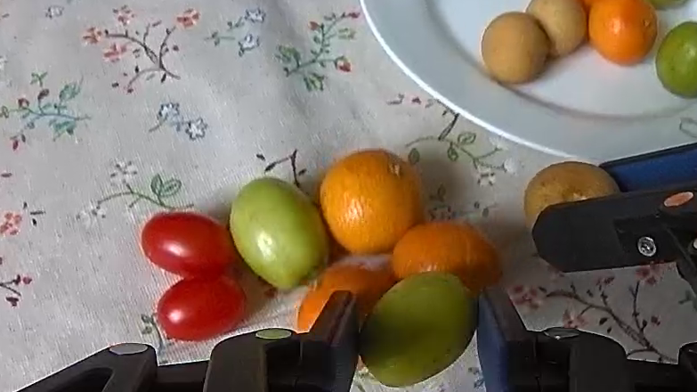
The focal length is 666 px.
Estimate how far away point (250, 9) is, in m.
0.286
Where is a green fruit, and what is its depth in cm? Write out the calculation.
Location: (417, 327)
Edge pixels: (372, 375), (463, 284)
Apparent span = √((463 − 372)² + (375 − 284)²) = 129 px
Actual span ≈ 3.0 cm
Depth = focal length × actual span ÷ apparent span = 666 × 3.0 ÷ 129 = 15.5 cm
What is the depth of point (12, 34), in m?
0.265
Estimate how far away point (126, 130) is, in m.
0.237
